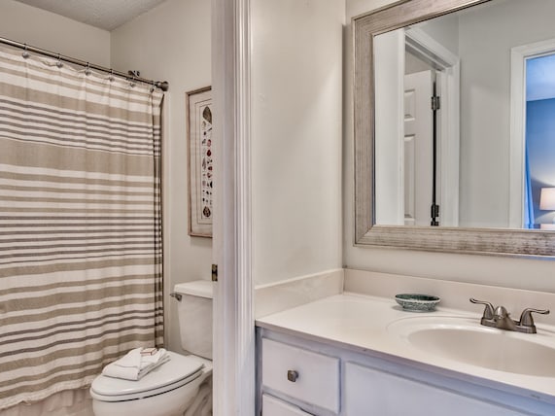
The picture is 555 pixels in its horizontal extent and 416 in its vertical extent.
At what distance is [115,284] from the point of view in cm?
221

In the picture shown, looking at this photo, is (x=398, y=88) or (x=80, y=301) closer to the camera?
(x=398, y=88)

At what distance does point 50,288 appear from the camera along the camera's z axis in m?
1.97

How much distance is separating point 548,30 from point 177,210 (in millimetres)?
1932

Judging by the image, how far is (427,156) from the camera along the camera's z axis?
4.65 feet

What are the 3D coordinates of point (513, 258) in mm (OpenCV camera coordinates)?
(737, 156, 1209)

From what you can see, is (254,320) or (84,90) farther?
(84,90)

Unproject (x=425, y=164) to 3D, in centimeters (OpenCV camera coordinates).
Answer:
(54, -16, 142)

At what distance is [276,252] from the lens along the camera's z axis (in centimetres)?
132

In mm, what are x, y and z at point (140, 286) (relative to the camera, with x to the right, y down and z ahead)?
(-787, 450, 2287)

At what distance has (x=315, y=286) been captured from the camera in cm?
146

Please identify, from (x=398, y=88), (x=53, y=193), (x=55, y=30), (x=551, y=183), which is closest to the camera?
(x=551, y=183)

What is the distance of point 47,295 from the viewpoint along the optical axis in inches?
77.1

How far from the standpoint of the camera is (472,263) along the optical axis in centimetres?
130

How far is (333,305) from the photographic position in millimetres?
1398

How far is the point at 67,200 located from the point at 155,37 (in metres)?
1.15

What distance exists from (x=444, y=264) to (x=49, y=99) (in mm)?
1966

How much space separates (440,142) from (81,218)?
69.9 inches

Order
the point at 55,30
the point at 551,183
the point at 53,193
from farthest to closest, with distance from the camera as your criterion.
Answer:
the point at 55,30 > the point at 53,193 > the point at 551,183

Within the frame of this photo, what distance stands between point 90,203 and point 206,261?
2.25 ft

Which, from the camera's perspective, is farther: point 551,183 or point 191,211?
point 191,211

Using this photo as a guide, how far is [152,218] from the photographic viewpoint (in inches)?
92.1

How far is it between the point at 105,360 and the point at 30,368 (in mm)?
366
